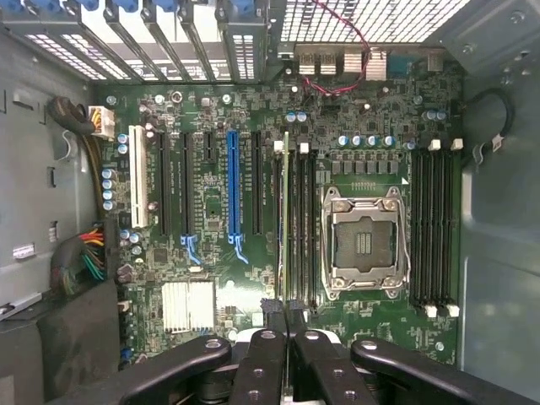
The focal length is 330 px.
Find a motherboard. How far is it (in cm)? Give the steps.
Position in the image: (280, 190)
Opposite edges: (108, 210), (459, 212)
Apparent span = √((459 − 108)² + (212 − 210)²) = 351 px
Actual span ≈ 31.6 cm
Distance from the camera = focal length × actual span / apparent span = 330 × 31.6 / 351 = 29.7 cm
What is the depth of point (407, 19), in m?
0.219
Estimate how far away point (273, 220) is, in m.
0.297
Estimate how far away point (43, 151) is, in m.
0.224
